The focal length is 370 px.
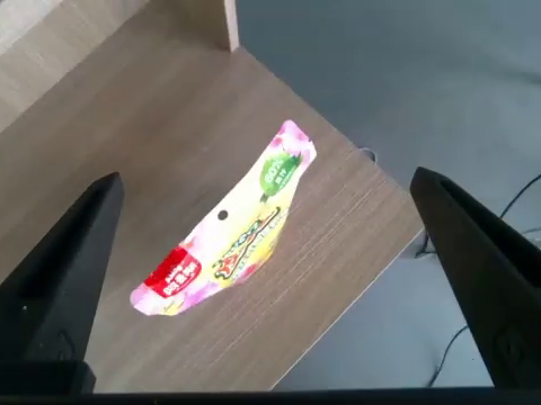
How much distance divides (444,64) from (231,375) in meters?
1.443

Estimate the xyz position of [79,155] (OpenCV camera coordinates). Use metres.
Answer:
(-0.245, -0.060, 0.449)

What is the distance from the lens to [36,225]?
43.1 centimetres

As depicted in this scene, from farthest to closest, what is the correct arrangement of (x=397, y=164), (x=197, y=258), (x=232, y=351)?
1. (x=397, y=164)
2. (x=232, y=351)
3. (x=197, y=258)

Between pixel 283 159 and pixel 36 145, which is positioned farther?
pixel 36 145

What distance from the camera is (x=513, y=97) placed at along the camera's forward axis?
1435 millimetres

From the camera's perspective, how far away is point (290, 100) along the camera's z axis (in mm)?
492

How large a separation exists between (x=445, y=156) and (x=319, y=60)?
586 millimetres

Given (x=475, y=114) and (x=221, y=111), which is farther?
(x=475, y=114)

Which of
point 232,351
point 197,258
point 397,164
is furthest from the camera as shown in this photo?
point 397,164

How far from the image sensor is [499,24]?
149.2 centimetres

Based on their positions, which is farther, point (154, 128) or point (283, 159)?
point (154, 128)

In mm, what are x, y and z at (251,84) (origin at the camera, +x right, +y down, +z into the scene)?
(-26, -157, 488)

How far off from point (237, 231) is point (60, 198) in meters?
0.287

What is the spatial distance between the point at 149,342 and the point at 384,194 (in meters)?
0.339

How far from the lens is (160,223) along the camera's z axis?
44.4cm

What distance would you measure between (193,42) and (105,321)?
37.7cm

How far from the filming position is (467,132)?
1410 mm

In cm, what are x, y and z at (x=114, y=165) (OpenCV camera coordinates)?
(-19.9, -4.7, 45.1)

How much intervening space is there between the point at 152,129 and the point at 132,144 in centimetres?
3.2

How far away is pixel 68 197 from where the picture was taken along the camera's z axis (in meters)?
0.440

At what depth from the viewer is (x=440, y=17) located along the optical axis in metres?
1.484

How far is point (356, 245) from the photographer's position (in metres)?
0.459
